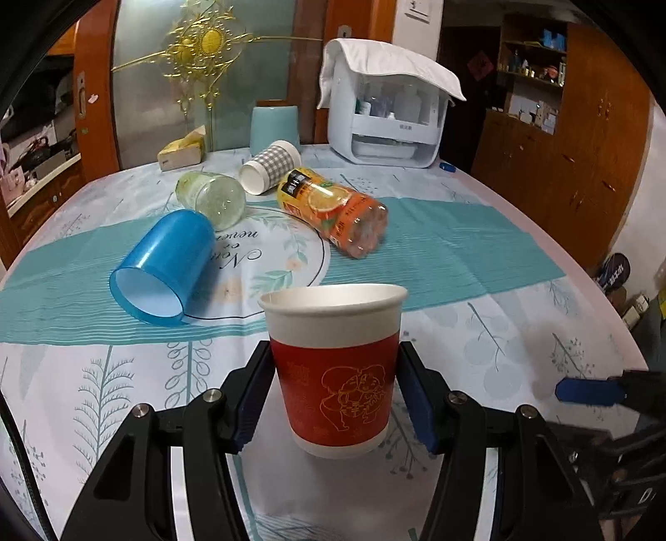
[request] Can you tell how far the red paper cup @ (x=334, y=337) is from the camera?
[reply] Approximately 8.6cm.
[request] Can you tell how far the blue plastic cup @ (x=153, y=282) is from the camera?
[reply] Approximately 14.9cm.
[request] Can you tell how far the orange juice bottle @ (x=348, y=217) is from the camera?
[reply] Approximately 22.8cm.
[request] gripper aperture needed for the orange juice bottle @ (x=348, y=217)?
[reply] Approximately 5.3cm.
